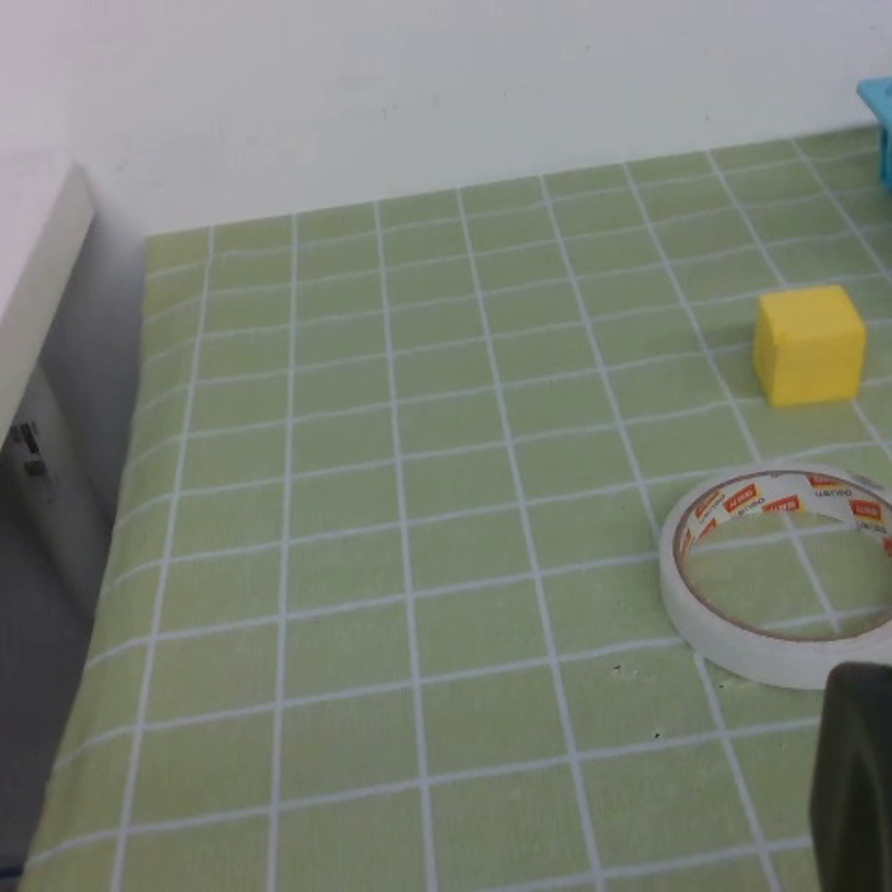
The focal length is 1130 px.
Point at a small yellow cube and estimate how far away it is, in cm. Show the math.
Pixel: (809, 341)
Edge pixels: (803, 289), (815, 402)
Span in the image = √((815 - 803)² + (402 - 289)²) = 114 px
Actual span ≈ 5.1 cm
Distance = focal length × actual span / span in the image = 1130 × 5.1 / 114 = 50.6 cm
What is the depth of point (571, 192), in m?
0.698
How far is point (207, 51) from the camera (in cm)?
65.1
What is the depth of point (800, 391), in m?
0.504
